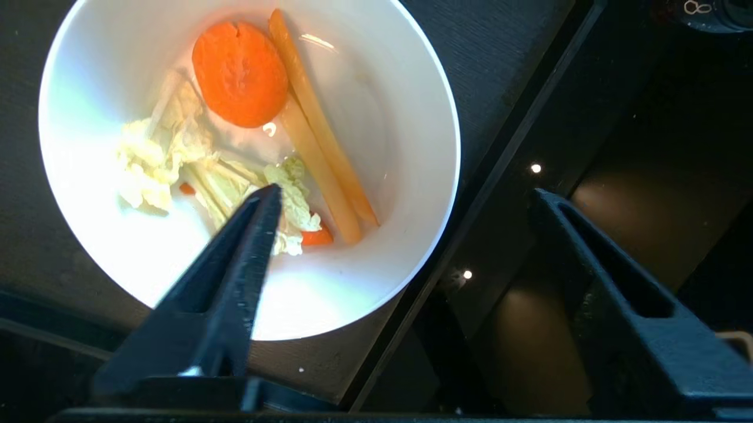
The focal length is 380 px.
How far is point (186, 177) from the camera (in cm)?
15.2
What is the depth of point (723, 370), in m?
0.06
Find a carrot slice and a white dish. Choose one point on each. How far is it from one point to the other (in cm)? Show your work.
Carrot slice: at (291, 115), depth ≈ 14.7 cm
White dish: at (124, 40), depth ≈ 11.8 cm
Difference in the image plane ≈ 4.9 cm
Depth difference = 14.7 - 11.8 = 2.9 cm
Straight-line distance = √(difference in the image plane² + depth difference²) = √(4.9² + 2.9²) = 5.7 cm
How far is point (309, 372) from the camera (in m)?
0.19
